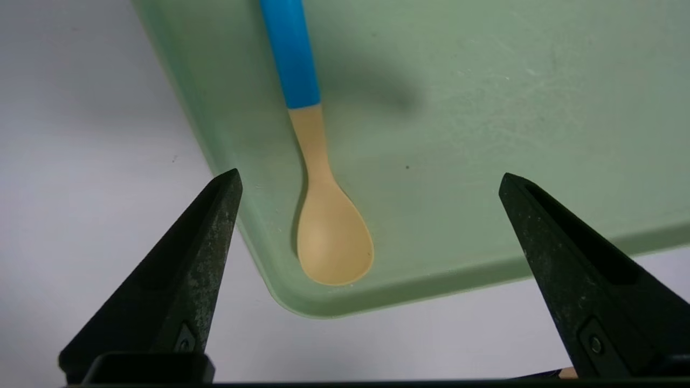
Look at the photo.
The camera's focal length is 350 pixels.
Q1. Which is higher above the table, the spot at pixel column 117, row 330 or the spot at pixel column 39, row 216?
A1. spot at pixel column 117, row 330

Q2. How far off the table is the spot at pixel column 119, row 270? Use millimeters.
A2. 0

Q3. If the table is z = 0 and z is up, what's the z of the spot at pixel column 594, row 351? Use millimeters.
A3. 114

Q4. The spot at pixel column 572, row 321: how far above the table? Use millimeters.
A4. 106

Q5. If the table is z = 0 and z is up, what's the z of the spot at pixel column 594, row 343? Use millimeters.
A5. 114

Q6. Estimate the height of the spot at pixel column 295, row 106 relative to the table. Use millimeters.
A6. 17

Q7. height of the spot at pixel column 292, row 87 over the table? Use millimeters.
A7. 18

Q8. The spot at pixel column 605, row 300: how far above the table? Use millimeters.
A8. 112

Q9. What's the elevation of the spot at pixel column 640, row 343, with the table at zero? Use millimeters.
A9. 122

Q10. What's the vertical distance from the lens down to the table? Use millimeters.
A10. 159

